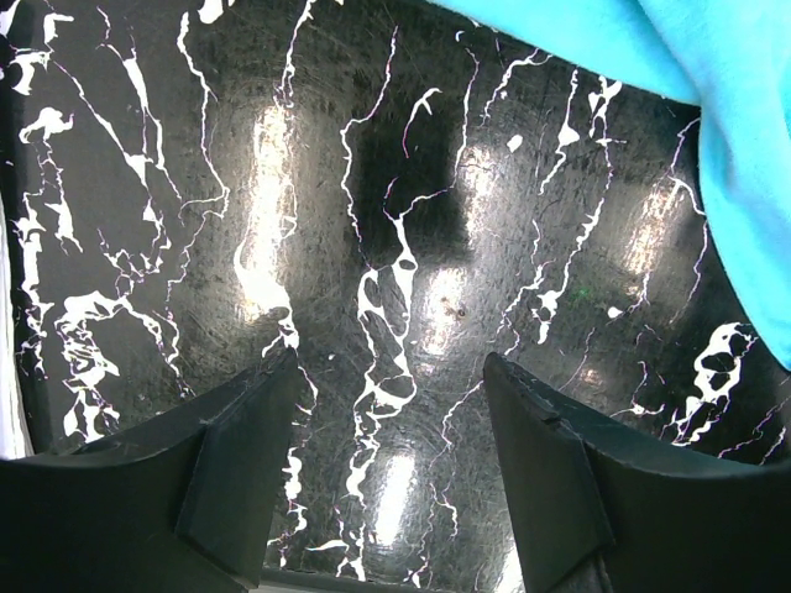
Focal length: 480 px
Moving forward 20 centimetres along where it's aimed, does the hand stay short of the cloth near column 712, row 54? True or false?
false

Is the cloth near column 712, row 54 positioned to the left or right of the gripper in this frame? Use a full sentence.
Relative to my fingers, the cloth near column 712, row 54 is on my right.

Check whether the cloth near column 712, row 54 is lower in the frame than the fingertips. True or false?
False.

